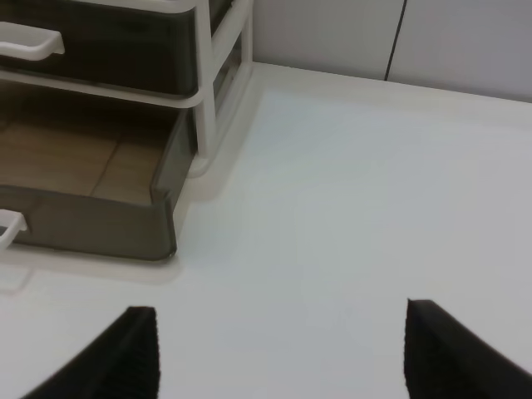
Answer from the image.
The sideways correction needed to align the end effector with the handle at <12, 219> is 8 in left.
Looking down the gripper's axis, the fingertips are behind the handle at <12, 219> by 10 in.
